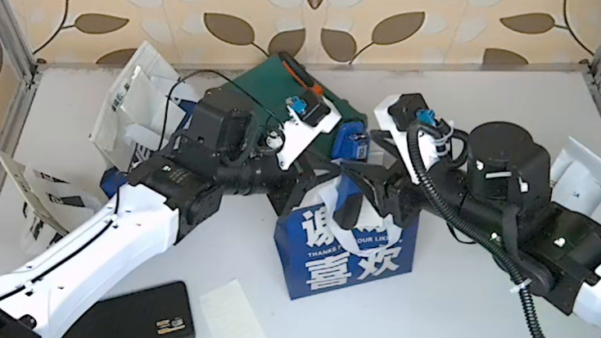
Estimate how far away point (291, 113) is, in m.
0.685
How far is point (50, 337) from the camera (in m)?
0.463
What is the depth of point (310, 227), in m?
0.833
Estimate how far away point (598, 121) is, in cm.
114.9
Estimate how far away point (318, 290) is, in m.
0.908
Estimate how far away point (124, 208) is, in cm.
56.1
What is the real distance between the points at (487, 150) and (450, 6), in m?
0.664
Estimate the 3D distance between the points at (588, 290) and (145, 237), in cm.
38.7
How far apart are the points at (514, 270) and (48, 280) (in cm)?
39.5
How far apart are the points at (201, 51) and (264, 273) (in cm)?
50.3
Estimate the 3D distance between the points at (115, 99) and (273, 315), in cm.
39.6
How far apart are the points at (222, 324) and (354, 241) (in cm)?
23.7
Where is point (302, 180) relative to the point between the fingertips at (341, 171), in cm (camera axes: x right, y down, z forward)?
-5.4, 0.4, -9.1
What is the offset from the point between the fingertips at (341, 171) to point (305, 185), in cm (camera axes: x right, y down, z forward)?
-5.1, 0.9, -9.2
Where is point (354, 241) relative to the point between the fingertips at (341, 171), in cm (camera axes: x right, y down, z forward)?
2.8, 10.5, 7.6
